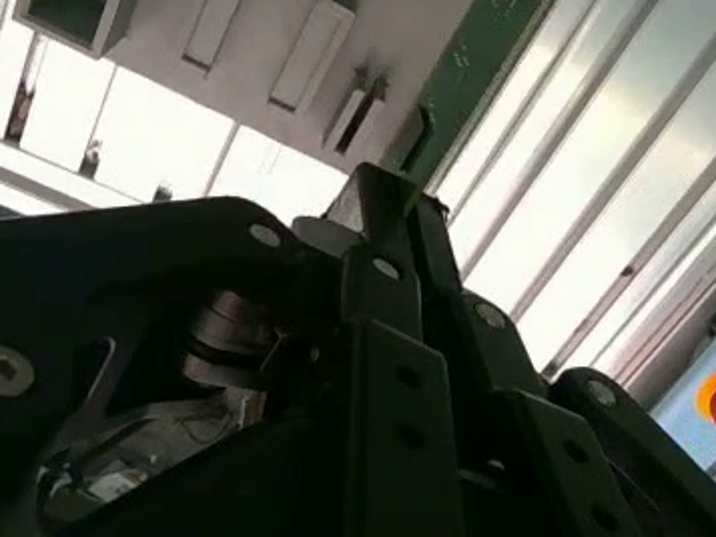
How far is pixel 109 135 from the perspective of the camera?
0.391 meters

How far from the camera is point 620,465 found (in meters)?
0.116

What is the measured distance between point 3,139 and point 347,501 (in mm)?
376

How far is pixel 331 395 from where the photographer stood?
0.093 m

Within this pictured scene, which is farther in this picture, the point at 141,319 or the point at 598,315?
the point at 598,315

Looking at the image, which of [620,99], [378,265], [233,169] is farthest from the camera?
[233,169]

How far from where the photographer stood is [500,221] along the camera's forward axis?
41.3cm

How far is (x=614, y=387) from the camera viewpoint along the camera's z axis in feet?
0.428

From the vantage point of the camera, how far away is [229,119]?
1.259 feet

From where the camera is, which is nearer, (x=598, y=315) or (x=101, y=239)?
(x=101, y=239)

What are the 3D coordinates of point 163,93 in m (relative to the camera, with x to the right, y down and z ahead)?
(-0.093, -0.084, 0.378)

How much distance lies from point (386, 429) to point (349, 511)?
14 mm

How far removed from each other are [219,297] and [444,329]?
0.039 meters

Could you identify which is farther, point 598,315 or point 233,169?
point 598,315

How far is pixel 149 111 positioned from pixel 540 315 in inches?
9.23

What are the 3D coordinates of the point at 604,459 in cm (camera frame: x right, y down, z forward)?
(3.0, 2.3, 9.8)

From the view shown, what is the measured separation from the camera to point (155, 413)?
107mm

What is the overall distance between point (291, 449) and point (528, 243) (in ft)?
1.145

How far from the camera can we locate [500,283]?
43.3 cm

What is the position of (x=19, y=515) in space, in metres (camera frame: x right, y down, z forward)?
(-0.032, 0.023, 0.073)

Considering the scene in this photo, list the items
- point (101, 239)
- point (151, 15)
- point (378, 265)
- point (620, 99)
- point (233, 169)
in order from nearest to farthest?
point (101, 239) < point (378, 265) < point (151, 15) < point (620, 99) < point (233, 169)

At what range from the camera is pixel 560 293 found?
43.6cm

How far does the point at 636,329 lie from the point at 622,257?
0.051 meters
